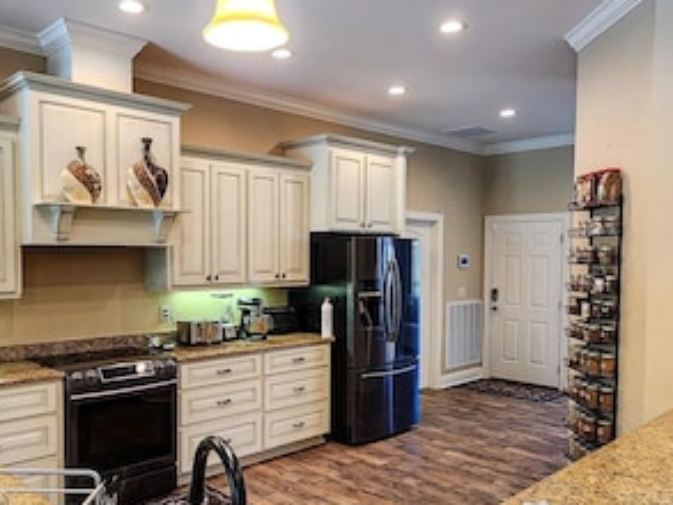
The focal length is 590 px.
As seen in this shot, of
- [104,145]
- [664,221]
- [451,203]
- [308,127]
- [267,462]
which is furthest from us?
[451,203]

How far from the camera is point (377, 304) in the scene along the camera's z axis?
479 centimetres

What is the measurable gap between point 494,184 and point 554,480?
237 inches

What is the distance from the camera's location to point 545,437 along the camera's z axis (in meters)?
5.02

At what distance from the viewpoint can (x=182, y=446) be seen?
3715 millimetres

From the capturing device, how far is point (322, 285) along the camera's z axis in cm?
485

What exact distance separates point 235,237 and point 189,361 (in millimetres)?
1042

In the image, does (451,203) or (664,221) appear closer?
(664,221)

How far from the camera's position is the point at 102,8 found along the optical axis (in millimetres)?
3221

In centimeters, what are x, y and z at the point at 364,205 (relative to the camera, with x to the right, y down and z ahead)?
(21, -39, 513)

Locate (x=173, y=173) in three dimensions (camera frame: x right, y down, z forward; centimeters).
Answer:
(-109, -51, 381)

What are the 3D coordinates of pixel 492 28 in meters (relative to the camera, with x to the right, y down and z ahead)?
(0.91, -1.33, 3.68)

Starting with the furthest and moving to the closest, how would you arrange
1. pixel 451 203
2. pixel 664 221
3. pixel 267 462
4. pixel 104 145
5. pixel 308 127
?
pixel 451 203 > pixel 308 127 > pixel 267 462 > pixel 104 145 > pixel 664 221

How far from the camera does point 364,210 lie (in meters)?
5.13

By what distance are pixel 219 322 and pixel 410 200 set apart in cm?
284

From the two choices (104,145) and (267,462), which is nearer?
(104,145)

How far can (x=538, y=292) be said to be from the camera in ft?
22.7

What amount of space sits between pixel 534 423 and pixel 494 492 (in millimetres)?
1775

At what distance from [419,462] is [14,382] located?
2835 mm

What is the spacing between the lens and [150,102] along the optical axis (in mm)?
3696

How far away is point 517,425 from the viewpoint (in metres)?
5.35

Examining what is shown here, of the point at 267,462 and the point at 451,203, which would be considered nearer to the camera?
the point at 267,462

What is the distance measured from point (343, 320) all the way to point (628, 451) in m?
2.89
